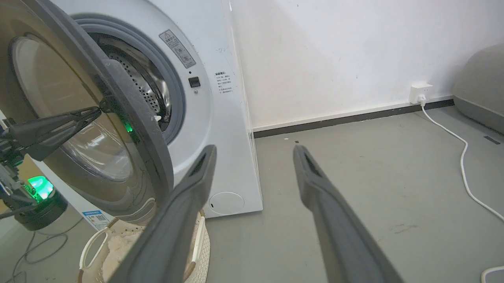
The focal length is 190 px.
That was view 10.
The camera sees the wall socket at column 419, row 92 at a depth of 98.4cm.
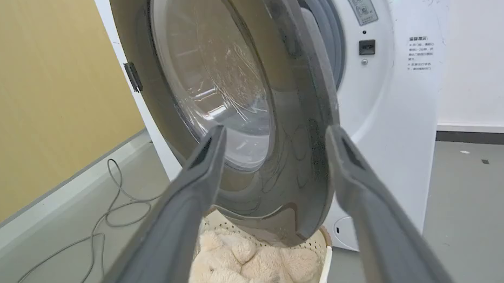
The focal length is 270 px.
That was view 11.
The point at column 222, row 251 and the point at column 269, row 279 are 10.5cm apart.
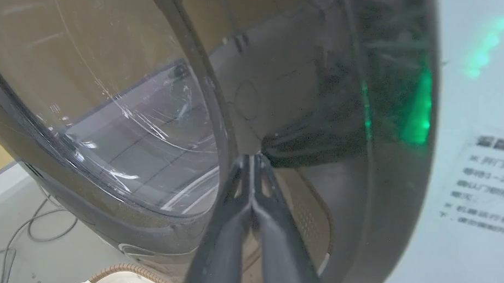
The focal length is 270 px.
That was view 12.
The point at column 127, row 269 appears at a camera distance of 44.2cm.
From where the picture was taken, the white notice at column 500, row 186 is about 9.8cm away.
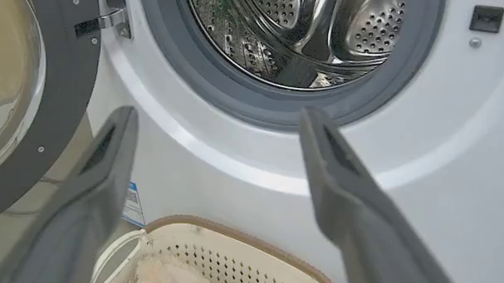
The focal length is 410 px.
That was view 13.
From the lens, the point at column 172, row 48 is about 52.1cm away.
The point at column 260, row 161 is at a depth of 55.5cm.
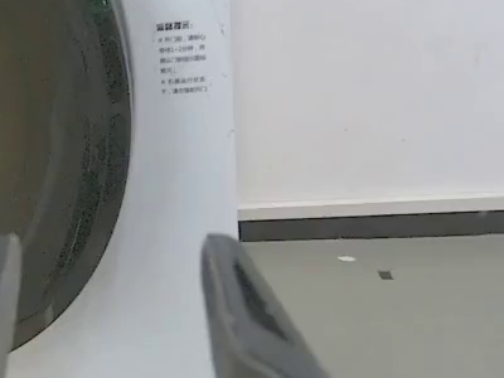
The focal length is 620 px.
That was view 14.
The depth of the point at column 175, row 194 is 44.1cm.
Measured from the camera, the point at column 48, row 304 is 43.9cm away.
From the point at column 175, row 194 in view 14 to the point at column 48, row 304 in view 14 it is 12.6cm.
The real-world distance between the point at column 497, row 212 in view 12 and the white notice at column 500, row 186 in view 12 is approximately 1.5cm.
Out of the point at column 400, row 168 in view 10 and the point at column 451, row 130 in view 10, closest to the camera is the point at column 400, row 168 in view 10.
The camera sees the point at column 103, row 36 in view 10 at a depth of 38.6cm.
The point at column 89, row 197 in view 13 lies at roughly 8.1cm from the camera.
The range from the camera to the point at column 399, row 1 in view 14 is 91.1cm.
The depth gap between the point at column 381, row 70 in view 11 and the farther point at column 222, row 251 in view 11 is 17.3cm.
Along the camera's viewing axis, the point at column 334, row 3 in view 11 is 35.6cm out.
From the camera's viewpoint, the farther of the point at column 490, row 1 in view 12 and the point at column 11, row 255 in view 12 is the point at column 11, row 255 in view 12.
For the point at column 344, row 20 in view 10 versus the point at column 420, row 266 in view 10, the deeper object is the point at column 344, row 20 in view 10.
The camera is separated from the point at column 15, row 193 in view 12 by 89.3cm.
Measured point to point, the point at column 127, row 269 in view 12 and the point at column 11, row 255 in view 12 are 52.1cm apart.
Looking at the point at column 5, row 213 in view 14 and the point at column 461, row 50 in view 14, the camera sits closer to the point at column 5, row 213 in view 14.
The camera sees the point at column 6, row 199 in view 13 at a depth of 48.3cm.
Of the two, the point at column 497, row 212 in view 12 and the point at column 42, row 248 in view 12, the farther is the point at column 42, row 248 in view 12.
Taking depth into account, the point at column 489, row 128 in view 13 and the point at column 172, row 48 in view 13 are 36.1cm apart.
